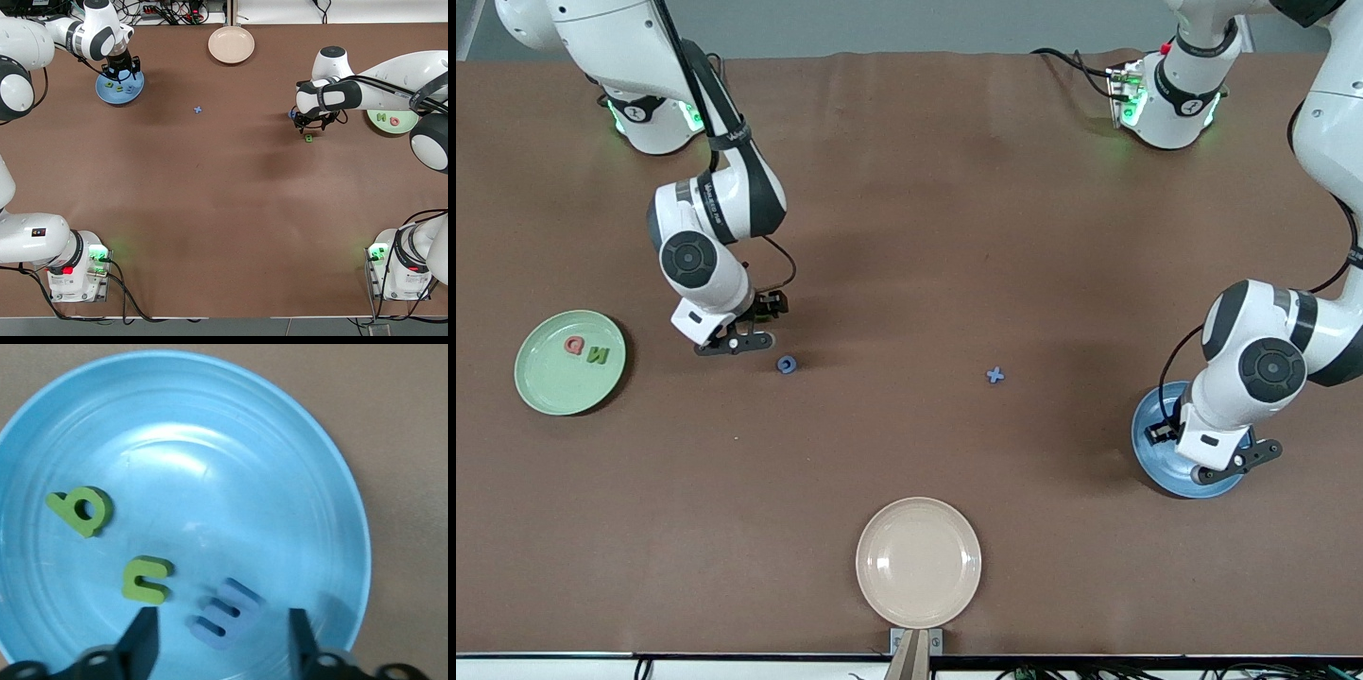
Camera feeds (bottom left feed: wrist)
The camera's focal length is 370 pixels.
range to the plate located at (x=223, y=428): 18 centimetres
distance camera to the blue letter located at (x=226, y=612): 19 centimetres
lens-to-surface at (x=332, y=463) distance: 16 centimetres
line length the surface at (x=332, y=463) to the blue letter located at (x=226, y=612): 9 centimetres
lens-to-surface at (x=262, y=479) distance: 18 centimetres
